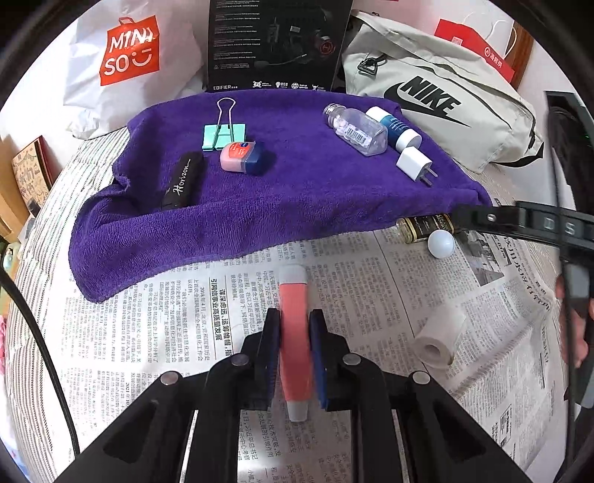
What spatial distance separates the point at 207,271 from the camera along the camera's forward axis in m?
0.14

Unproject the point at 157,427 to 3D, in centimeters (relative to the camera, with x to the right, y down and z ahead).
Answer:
(-3.9, 5.1, 3.8)

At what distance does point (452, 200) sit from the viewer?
17.0cm

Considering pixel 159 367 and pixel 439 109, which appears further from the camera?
pixel 439 109

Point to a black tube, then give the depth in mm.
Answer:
(182, 180), 158 mm

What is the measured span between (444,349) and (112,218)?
21.4 cm

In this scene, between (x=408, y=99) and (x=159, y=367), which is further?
(x=408, y=99)

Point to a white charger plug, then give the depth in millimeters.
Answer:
(414, 163), 207 millimeters

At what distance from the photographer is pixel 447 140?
11.43 inches

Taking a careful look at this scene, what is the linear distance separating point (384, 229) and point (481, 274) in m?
0.12

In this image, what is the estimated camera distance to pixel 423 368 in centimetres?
11.3

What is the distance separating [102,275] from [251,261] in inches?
4.10

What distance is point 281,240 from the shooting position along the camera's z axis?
149mm

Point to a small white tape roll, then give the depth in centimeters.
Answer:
[439,336], 10.2 centimeters

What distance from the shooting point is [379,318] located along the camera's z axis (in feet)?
0.44

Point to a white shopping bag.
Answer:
(122, 63)

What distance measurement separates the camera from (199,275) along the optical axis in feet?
0.44

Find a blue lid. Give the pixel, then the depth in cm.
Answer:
[254, 161], 17.2 cm

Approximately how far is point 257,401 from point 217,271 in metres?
0.09

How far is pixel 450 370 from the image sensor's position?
0.364 ft

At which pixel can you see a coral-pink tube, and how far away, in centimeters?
[295, 335], 11.0 centimeters

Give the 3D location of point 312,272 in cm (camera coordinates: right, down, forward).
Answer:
(1.0, 2.0, 14.7)

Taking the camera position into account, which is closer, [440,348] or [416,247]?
[440,348]
